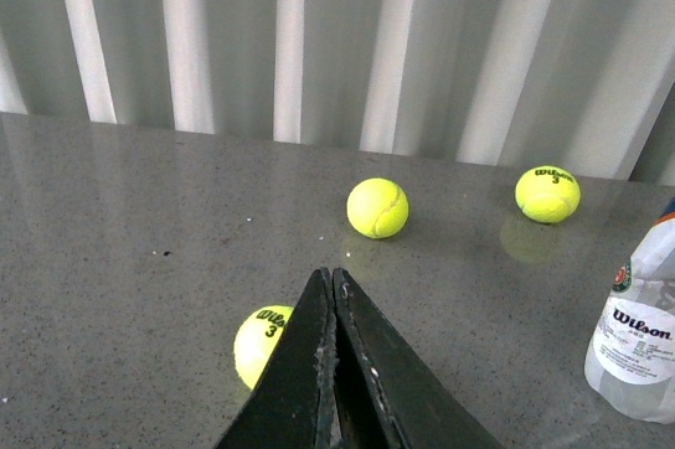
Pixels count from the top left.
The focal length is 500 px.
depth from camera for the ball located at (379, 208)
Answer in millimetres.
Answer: ~528 millimeters.
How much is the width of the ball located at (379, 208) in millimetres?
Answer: ~65 millimeters.
